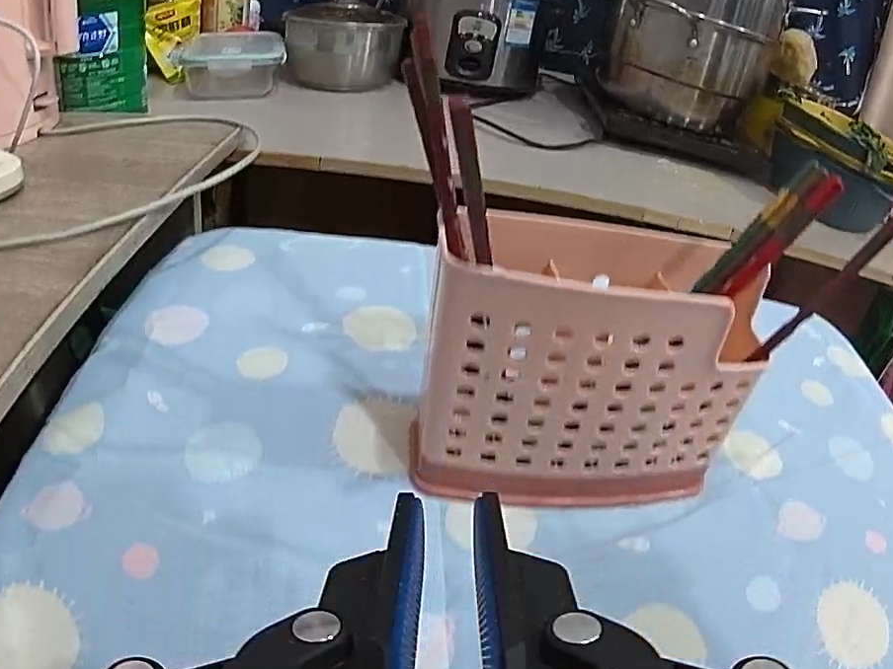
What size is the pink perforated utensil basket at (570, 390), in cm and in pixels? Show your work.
True size ≈ 15.9 cm
Edges: (575, 505), (612, 226)
Size in the image = √((612 - 575)² + (505 - 226)²) = 281 px
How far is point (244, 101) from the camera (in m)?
0.750
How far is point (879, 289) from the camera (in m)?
0.827
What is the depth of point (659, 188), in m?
0.703
